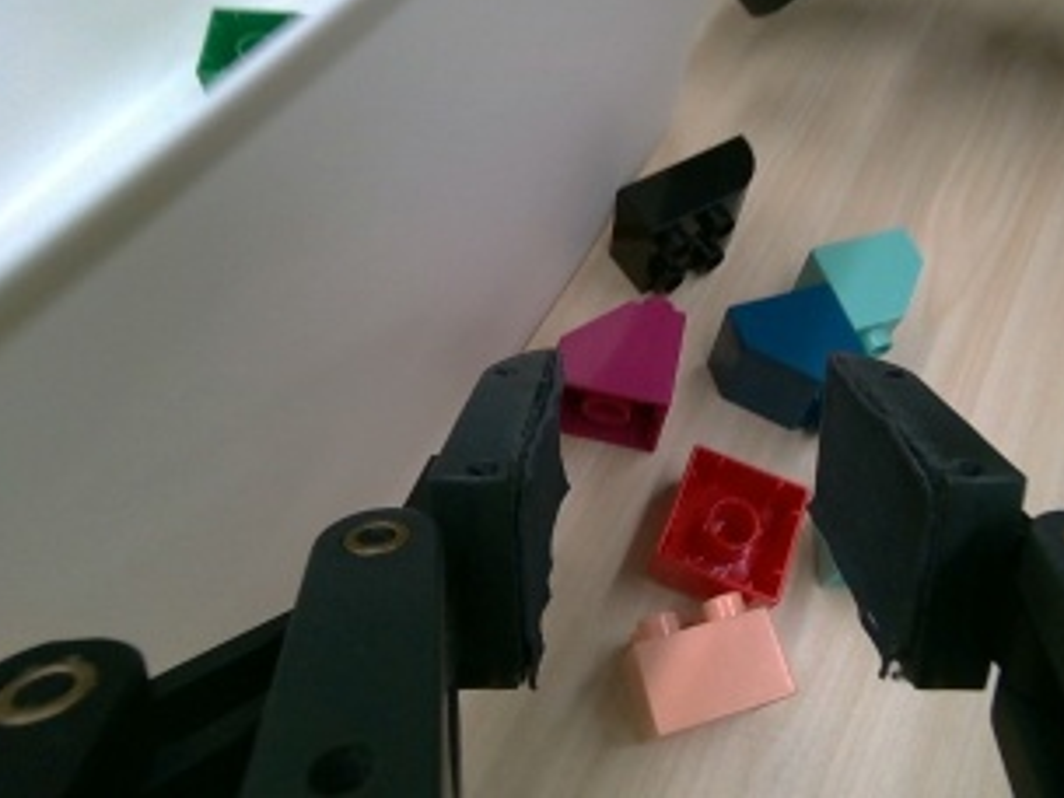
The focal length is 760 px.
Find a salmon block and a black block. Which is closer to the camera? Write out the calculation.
Salmon block: pixel (712, 670), depth ≈ 16.2 cm
Black block: pixel (684, 215), depth ≈ 22.1 cm
Comparison: 16.2 < 22.1
Closer: salmon block
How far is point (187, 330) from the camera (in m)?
0.084
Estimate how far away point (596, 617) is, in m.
0.196
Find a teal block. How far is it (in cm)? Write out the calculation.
Location: (866, 274)
Opposite edges: (835, 242), (906, 310)
Apparent span = √((906 − 835)² + (310 − 242)²) = 98 px
True span ≈ 2.8 cm
Distance from the camera = focal length × true span / apparent span = 760 × 2.8 / 98 = 21.7 cm
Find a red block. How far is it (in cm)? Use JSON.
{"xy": [729, 523], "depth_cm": 19.6}
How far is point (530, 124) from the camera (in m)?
0.147
